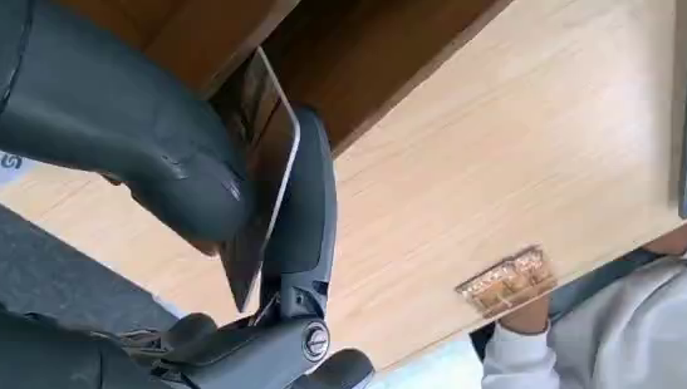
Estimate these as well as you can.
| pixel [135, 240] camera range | 32.5 cm |
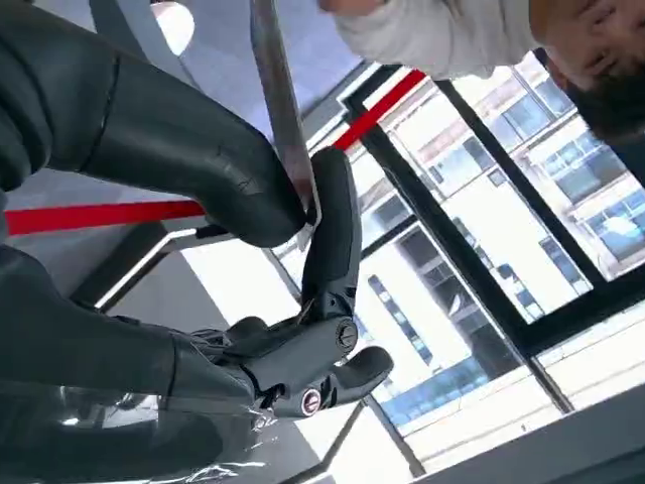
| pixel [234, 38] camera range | 213.8 cm |
